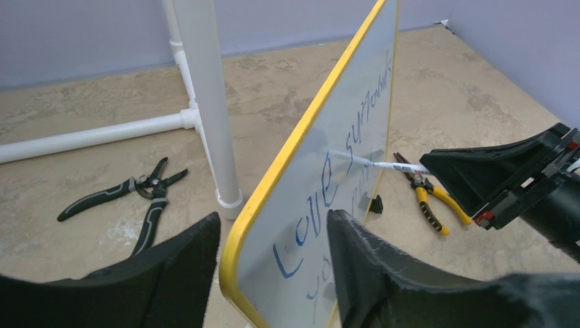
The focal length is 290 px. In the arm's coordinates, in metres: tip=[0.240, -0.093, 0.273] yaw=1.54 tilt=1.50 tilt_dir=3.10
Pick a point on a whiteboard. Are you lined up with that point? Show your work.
Whiteboard: at (276, 279)
Going straight down, the gripper lands at: (278, 214)
Offset right in the image: about 0.002 m
Offset up in the image: about -0.022 m
Image right, in the arm's axes = (cos(yaw), sin(yaw)) = (cos(1.54), sin(1.54)) = (0.031, 1.000)
Image up, in the arm's axes = (-sin(yaw), cos(yaw)) = (-1.000, 0.031)
Move = offset right * image right + offset up * image up = 0.002 * (0.031, 1.000) + (-0.022) * (-1.000, 0.031) = (0.022, 0.001) m
Target = tip + move = (0.240, -0.093) + (0.022, 0.001) = (0.262, -0.092) m
Length of the move = sqrt(0.022^2 + 0.001^2) = 0.022 m
Lined up (within 0.02 m)? 0.022 >= 0.02, so no
